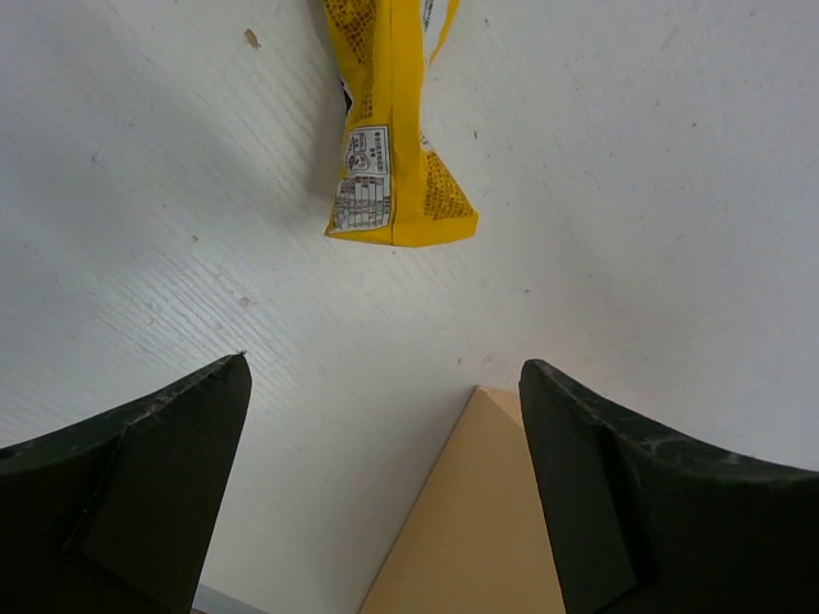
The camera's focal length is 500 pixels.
> fingertips to the yellow pack under 94mm? (Y/N)
Y
